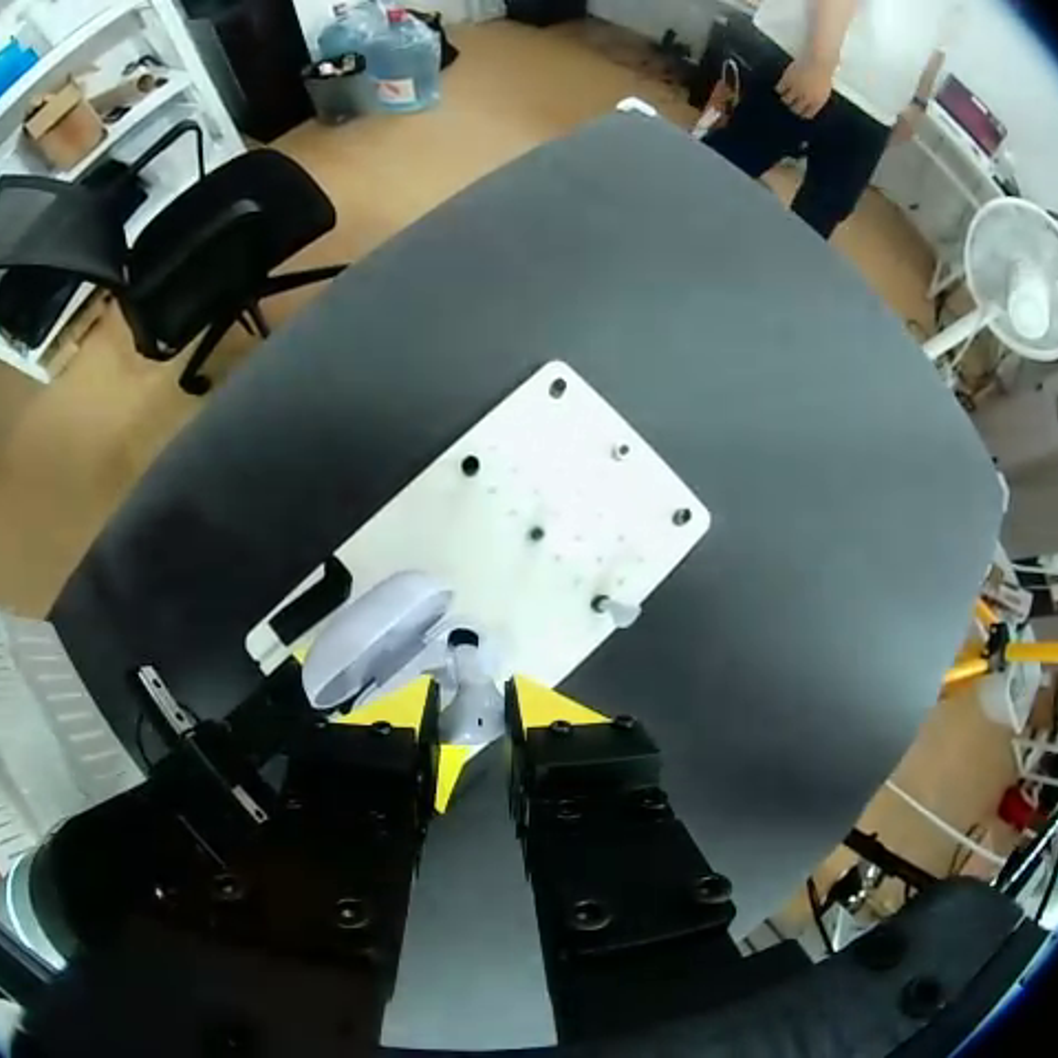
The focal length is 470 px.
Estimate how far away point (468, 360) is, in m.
0.32
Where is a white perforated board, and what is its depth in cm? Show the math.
Position in the image: (569, 472)
Edges: (455, 613), (645, 442)
Size in the image = √((645 − 455)² + (613 − 442)²) = 256 px
Actual size ≈ 17.1 cm
Distance = focal length × actual size / size in the image = 470 × 17.1 / 256 = 31.4 cm
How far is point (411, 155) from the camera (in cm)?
126.7
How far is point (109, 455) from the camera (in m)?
1.12
